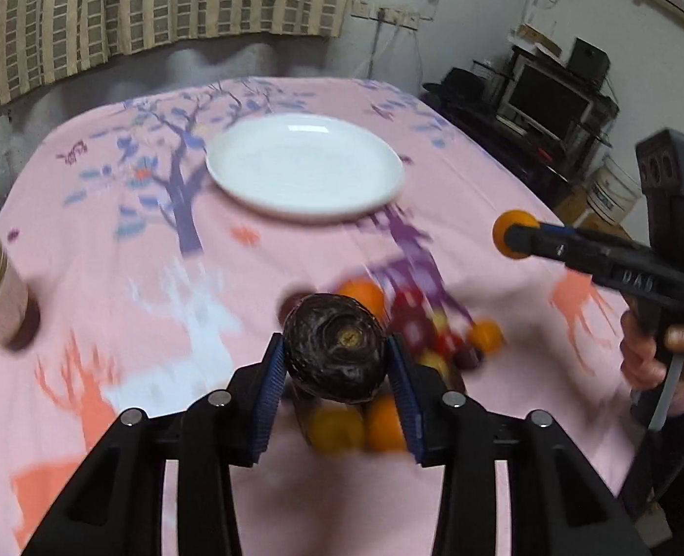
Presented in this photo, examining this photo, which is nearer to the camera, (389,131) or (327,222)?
(327,222)

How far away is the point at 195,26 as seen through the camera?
618 millimetres

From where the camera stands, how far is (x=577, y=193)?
3.344 ft

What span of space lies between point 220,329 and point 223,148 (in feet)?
0.841

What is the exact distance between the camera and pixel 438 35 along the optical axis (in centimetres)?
101.2

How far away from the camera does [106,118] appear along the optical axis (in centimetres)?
39.8

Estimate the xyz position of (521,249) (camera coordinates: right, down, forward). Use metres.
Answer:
(0.114, -0.017, 0.167)

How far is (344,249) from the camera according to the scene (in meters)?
0.310

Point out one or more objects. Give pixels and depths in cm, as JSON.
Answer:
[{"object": "white plate", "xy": [306, 166], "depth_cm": 39.1}, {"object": "dark wrinkled fruit", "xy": [335, 352], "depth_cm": 10.7}, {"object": "pink tablecloth", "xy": [95, 264], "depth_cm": 23.4}]

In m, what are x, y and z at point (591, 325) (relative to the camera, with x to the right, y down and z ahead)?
(0.337, 0.068, 0.301)

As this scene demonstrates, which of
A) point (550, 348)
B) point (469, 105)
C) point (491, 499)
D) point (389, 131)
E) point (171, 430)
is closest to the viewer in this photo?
point (491, 499)

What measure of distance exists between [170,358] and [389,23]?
1371 mm

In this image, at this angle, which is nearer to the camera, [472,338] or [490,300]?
[472,338]

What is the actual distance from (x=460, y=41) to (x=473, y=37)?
0.092 metres

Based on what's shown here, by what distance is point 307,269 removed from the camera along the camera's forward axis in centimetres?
28.5

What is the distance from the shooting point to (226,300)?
0.248m

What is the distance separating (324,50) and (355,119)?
28.09 inches

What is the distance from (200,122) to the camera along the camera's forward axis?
0.422 m
